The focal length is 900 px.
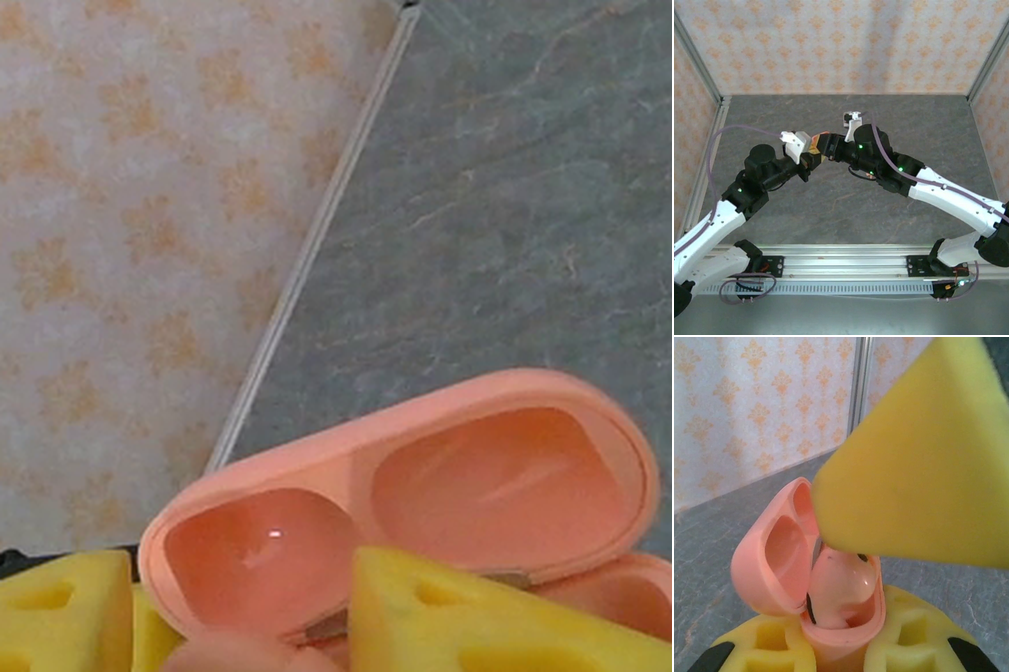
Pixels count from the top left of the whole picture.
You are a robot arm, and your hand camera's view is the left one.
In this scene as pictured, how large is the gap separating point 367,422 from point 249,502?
19mm

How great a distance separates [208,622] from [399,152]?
1.953 feet

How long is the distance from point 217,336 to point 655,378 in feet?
1.270

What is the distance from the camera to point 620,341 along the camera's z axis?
48.4 cm

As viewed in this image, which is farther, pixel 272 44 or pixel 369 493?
pixel 272 44

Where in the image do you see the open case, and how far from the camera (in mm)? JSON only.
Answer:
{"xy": [510, 479], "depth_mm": 102}

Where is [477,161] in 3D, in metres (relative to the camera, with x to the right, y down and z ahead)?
(0.095, -0.119, 0.616)

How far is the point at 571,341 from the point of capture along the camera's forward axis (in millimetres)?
504

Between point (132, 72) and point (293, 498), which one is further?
point (132, 72)

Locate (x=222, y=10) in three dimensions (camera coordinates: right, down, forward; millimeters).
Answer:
(-94, -270, 719)

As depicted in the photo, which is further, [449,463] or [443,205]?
[443,205]

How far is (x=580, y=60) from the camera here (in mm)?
589

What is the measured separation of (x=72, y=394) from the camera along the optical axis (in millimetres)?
674

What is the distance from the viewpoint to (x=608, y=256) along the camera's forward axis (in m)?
0.512

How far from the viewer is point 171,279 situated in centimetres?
71.8

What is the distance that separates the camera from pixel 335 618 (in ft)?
0.356

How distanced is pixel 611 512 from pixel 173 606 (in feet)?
0.172

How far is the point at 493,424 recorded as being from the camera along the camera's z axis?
0.325 feet
